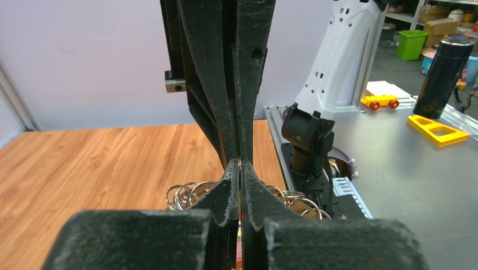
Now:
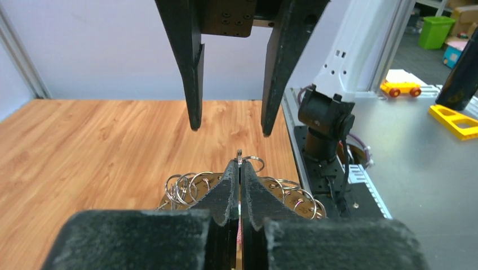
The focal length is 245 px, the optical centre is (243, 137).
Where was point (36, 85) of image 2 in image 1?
[26, 118]
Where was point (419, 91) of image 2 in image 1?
[397, 103]
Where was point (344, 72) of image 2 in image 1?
[322, 91]
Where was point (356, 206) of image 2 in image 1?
[344, 217]
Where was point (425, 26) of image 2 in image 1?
[402, 39]
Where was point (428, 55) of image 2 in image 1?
[407, 66]
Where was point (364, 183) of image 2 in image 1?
[351, 195]
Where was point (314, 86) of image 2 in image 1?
[296, 104]
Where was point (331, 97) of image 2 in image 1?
[311, 114]
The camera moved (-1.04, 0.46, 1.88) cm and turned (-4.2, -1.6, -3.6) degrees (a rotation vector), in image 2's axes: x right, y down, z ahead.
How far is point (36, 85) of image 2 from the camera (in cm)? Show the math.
Same point in image 1: (26, 118)
Lens distortion: small
With the camera's turn undone = (26, 118) rotated by (4.2, 1.6, 3.6) degrees = (38, 87)
Parallax in x = 38 - 36 = 2 px, too small to triangulate
Estimated depth ≈ 71.4 cm
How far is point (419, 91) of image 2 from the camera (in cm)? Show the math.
Same point in image 1: (397, 103)
Lens distortion: small
With the camera's turn undone = (397, 103) rotated by (4.2, 1.6, 3.6) degrees = (411, 94)
Parallax in x = 411 - 419 = -8 px, too small to triangulate
Estimated depth ≈ 71.2 cm
